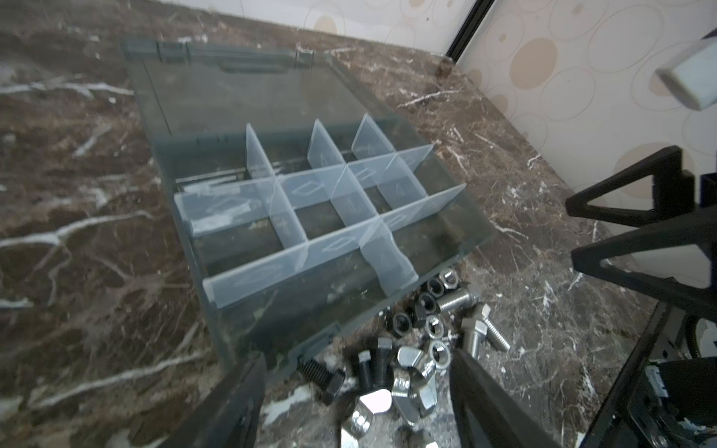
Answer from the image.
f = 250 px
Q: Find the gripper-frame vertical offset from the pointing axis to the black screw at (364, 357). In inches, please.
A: down: 4
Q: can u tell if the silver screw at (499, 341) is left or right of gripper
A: right
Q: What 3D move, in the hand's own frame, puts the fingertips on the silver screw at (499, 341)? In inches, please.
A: right: 6, down: 5, forward: 5
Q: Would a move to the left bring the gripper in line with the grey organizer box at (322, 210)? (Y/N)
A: Y.
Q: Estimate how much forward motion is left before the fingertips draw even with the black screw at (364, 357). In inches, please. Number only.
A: 3
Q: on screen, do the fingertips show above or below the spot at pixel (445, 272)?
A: Below.
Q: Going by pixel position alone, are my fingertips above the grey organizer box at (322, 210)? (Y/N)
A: N.
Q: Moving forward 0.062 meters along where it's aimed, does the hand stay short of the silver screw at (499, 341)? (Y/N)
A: Y.
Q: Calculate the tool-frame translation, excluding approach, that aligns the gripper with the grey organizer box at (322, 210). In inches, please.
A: left: 1, down: 1
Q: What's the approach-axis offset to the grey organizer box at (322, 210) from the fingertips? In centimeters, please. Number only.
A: 20
